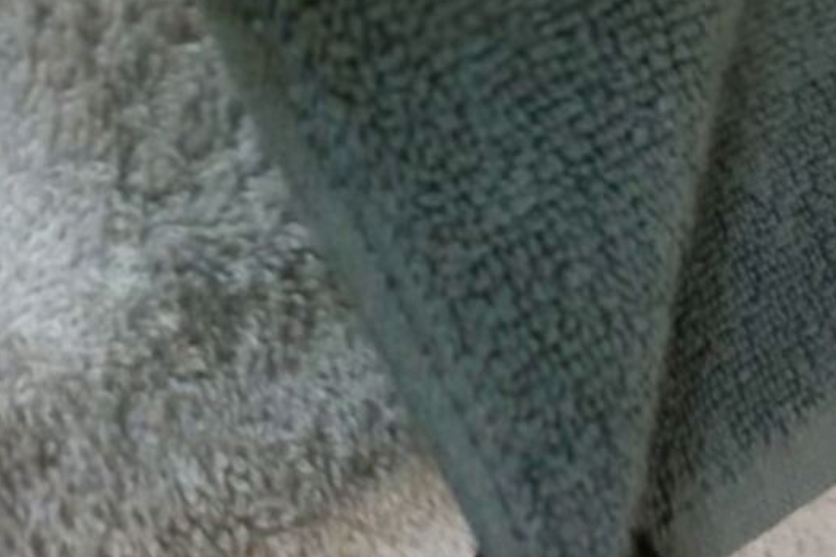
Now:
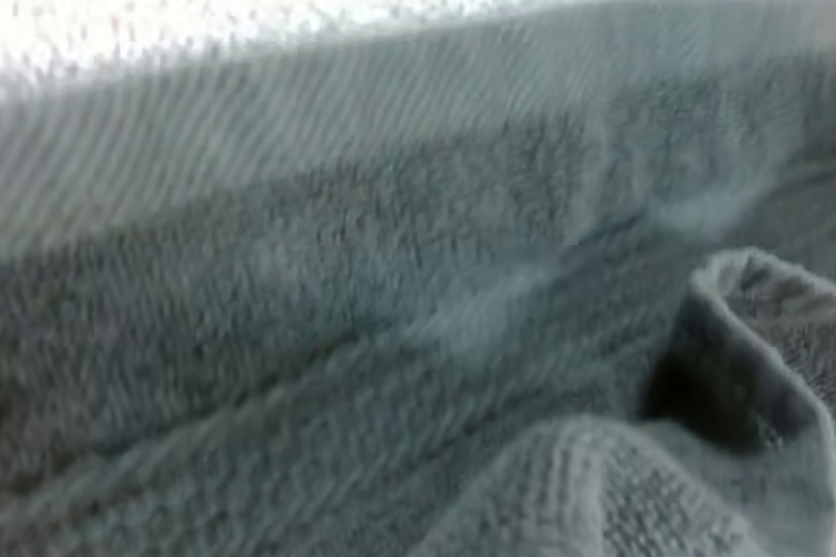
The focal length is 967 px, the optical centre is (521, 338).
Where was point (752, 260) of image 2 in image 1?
out of view
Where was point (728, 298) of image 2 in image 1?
out of view
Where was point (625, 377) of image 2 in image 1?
out of view
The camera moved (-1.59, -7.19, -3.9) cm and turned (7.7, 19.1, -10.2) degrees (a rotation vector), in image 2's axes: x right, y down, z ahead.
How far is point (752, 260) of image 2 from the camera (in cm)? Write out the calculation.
Same point in image 1: out of view, so can't triangulate
Estimated depth ≈ 16.8 cm
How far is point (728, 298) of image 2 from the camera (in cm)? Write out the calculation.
Same point in image 1: out of view, so can't triangulate
Estimated depth ≈ 16.4 cm
